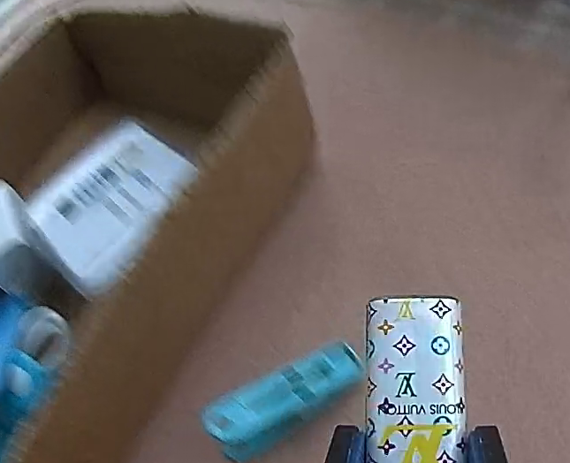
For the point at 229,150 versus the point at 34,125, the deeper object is the point at 34,125.
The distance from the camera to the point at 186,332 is 7.7 inches.
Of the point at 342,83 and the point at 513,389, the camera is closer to the point at 513,389.
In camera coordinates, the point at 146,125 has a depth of 11.1 inches.
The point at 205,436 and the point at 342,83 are 7.1 inches apart.
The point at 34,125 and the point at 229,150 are 6.7 inches apart.
